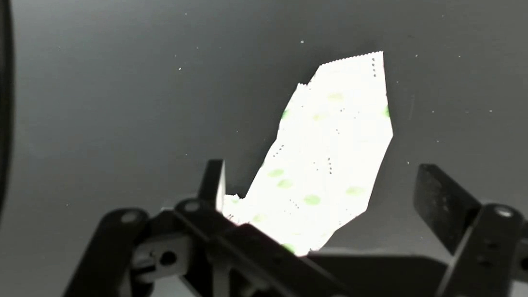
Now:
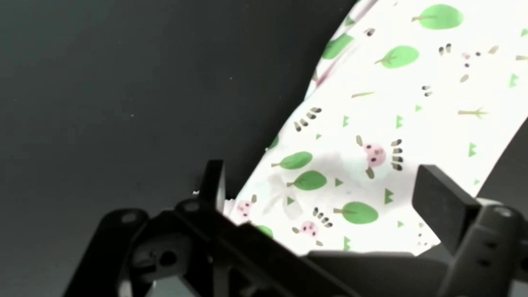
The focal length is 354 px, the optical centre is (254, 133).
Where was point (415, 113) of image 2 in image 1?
[334, 143]
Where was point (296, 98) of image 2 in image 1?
[272, 140]
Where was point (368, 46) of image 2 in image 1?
[303, 112]
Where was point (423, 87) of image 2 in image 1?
[336, 129]
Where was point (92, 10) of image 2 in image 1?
[164, 104]
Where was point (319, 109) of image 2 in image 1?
[283, 145]
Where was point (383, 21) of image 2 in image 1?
[308, 100]
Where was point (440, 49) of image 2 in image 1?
[340, 110]
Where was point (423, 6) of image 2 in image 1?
[326, 92]
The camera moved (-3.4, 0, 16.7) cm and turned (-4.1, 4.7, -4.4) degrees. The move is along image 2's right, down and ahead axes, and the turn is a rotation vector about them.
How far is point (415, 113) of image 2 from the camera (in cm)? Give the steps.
Match in image 1: (334, 143)
Lens distortion: small
With the camera's turn undone = (334, 143) rotated by (4.1, -4.7, 4.4) degrees = (304, 123)
Shift in x = 304 - 415 = -111 px
Pixels from centre = 304 - 254 = 50 px
Depth = (focal length * move right - pixels from centre * move ahead) / shift = (354 * (-3.4) - 50 * 16.7) / (-111) = (-1203.6 - 835) / (-111) = -2038.6 / (-111) = 18.4 cm
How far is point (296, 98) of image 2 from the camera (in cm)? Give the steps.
Match in image 1: (272, 140)
Lens distortion: small
With the camera's turn undone = (272, 140) rotated by (4.1, -4.7, 4.4) degrees = (243, 115)
Shift in x = 243 - 296 = -53 px
Pixels from centre = 243 - 254 = -11 px
Depth = (focal length * move right - pixels from centre * move ahead) / shift = (354 * (-3.4) - (-11) * 16.7) / (-53) = (-1203.6 - (-183.7)) / (-53) = -1019.9 / (-53) = 19.2 cm
